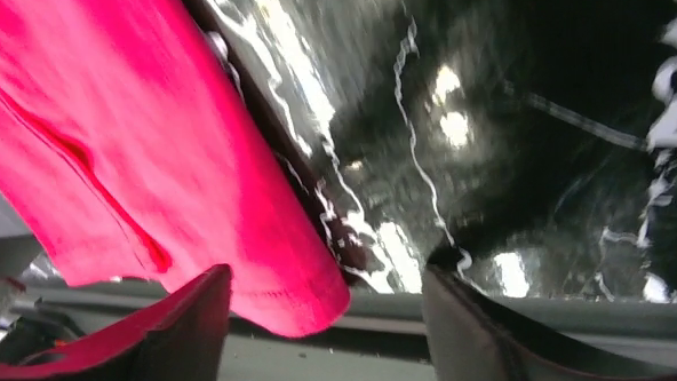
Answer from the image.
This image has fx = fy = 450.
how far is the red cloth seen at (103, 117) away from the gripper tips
0.095m

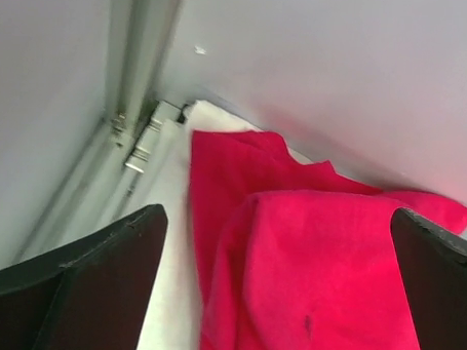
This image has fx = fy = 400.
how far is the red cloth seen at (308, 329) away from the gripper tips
0.165m

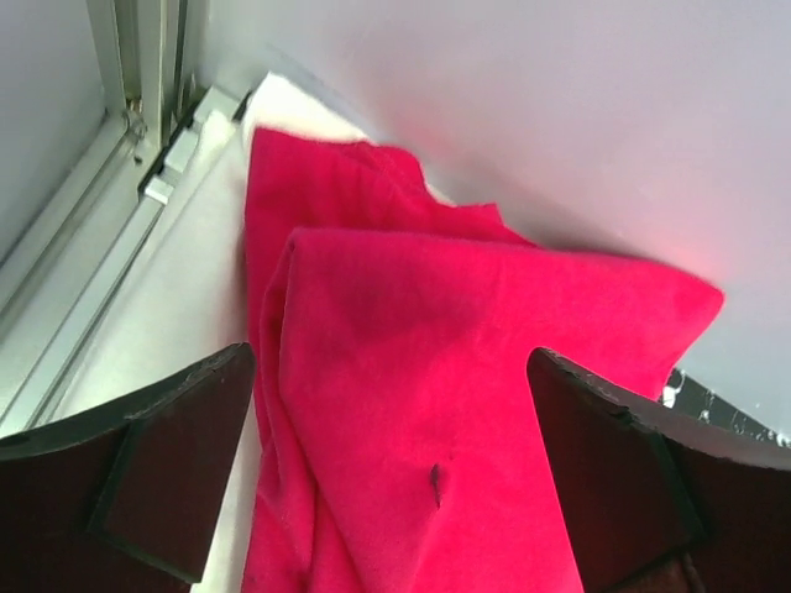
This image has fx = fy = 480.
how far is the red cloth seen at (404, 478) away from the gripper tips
0.062m

